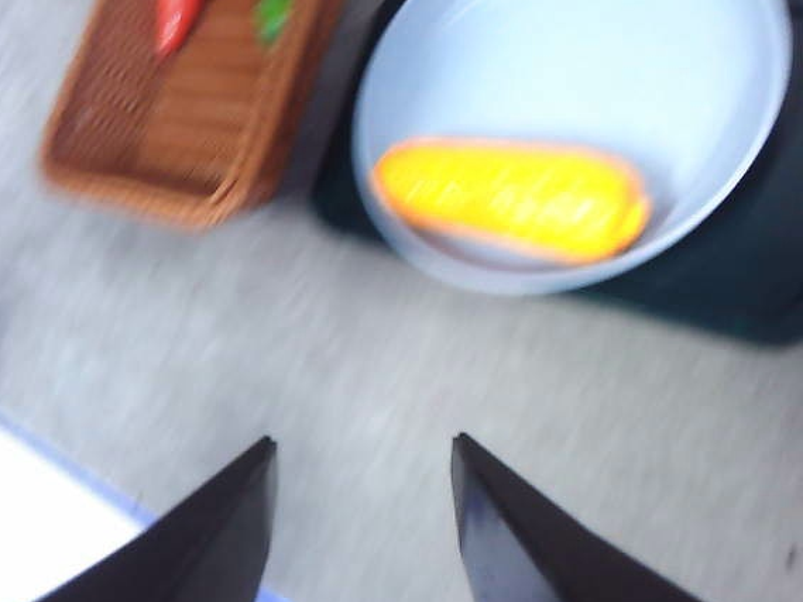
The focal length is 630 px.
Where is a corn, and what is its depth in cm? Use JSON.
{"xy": [566, 205], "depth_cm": 27.0}
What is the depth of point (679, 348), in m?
0.28
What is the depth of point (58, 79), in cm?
56.2
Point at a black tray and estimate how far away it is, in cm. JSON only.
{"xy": [733, 279], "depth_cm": 27.1}
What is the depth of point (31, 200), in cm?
53.8
